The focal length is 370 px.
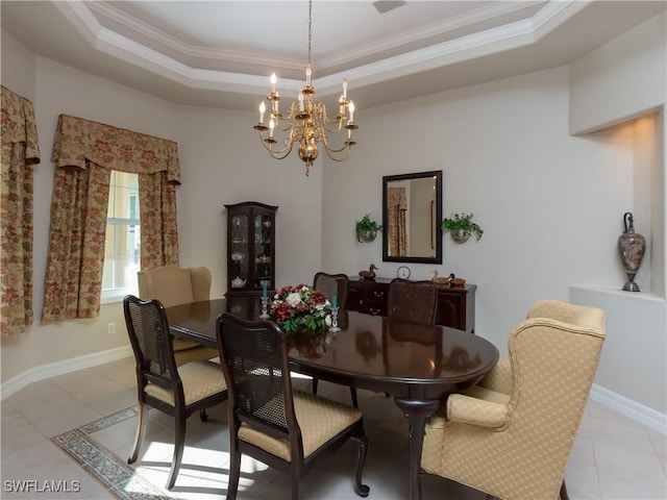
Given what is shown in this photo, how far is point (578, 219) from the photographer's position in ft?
11.1

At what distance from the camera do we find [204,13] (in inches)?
126

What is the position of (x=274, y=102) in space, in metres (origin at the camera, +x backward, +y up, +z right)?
(-2.43, 0.98, -0.39)

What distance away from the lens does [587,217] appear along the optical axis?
3338mm

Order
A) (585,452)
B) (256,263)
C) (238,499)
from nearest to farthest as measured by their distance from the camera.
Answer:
(238,499), (585,452), (256,263)

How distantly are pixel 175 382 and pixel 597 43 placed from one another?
4059 mm

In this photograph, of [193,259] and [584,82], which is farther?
[193,259]

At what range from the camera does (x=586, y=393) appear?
1381mm

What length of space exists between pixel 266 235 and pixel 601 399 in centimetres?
383

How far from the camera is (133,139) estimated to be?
409 centimetres

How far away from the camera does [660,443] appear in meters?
2.47

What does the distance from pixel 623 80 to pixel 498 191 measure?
130cm

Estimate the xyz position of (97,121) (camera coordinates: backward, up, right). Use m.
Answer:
(-3.85, 1.36, -2.49)

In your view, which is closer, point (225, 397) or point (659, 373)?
point (225, 397)

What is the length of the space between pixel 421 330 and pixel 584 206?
2.21 m

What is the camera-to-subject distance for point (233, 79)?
4.15 meters

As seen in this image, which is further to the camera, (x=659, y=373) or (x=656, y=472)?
(x=659, y=373)

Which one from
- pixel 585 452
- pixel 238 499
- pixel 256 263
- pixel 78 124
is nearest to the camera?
pixel 238 499

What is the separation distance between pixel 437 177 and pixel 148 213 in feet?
11.0

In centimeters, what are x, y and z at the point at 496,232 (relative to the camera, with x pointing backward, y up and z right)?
(-383, 18, 171)

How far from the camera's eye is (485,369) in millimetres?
1636

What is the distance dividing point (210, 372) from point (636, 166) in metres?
3.81

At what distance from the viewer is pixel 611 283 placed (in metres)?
3.26
